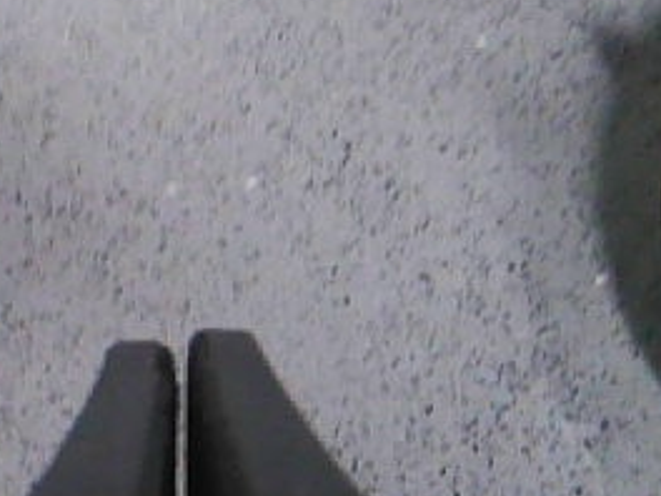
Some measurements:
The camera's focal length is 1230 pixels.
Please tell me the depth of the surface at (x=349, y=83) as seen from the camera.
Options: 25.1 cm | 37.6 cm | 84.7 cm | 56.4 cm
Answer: 37.6 cm
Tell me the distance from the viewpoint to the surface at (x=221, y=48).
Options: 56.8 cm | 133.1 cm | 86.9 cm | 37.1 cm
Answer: 37.1 cm
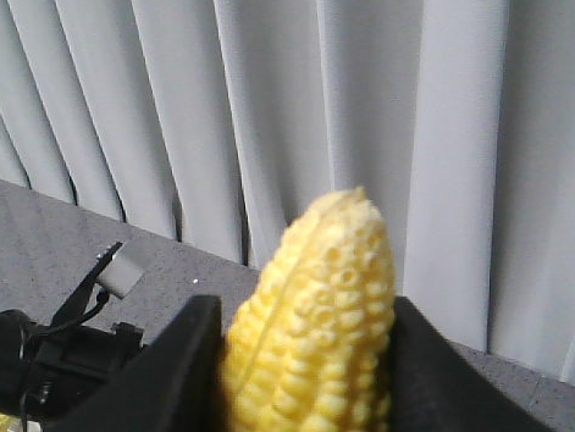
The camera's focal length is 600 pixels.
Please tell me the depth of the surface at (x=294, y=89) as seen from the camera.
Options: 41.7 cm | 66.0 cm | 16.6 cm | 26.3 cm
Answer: 66.0 cm
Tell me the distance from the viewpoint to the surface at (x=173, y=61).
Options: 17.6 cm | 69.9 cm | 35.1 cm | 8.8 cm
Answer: 69.9 cm
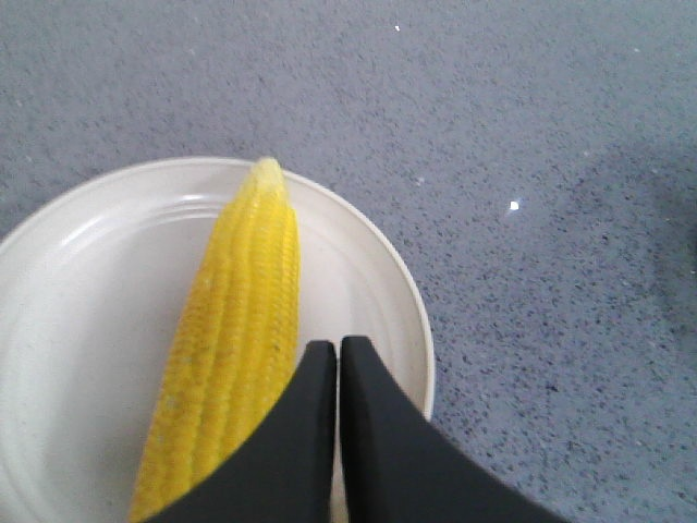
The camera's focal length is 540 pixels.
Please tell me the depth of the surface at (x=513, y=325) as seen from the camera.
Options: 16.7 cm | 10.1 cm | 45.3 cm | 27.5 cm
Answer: 27.5 cm
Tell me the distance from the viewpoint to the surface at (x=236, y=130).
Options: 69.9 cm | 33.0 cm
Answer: 33.0 cm
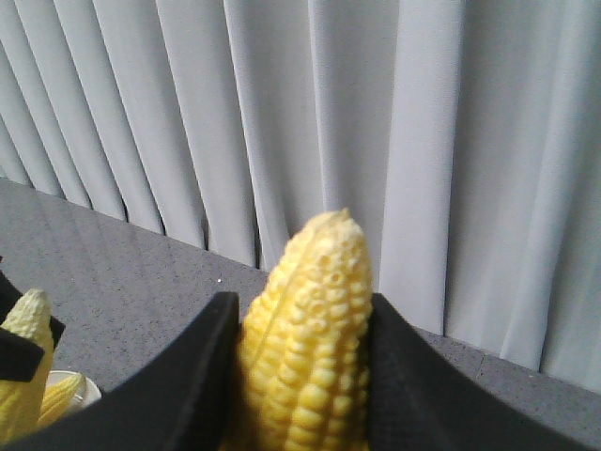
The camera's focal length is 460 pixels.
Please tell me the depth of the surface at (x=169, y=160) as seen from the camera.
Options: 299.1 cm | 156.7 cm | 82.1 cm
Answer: 82.1 cm
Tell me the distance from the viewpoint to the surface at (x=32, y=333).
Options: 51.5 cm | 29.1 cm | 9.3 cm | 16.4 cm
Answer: 29.1 cm
